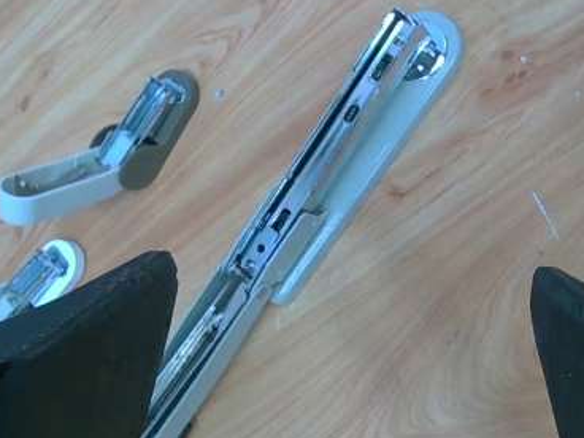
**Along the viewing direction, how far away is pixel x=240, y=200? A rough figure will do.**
32cm

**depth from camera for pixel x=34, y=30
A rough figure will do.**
39cm

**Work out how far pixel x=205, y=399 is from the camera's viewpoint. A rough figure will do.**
31cm

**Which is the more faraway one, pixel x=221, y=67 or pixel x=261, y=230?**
pixel x=221, y=67

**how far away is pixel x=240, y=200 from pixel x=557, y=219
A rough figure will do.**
15cm

